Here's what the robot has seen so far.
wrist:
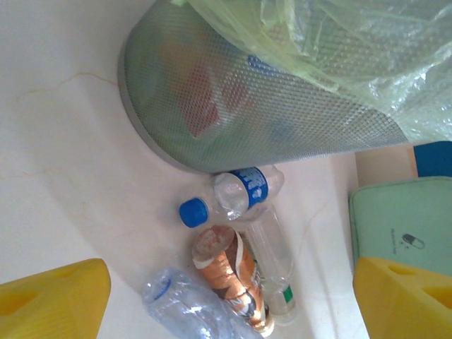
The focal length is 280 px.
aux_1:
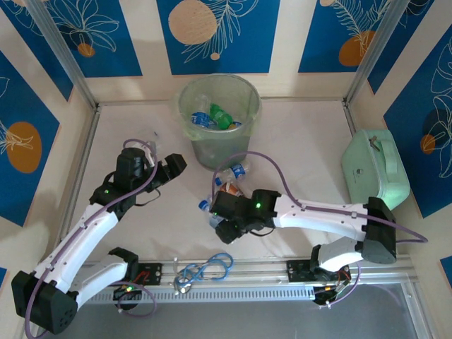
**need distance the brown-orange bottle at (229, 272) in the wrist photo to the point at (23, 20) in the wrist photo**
Roughly 30.9cm in a straight line.

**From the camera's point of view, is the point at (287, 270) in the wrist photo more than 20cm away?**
Yes.

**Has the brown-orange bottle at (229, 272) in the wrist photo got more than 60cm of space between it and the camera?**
No.

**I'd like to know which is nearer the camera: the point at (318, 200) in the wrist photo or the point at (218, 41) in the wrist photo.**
The point at (218, 41) in the wrist photo, I think.

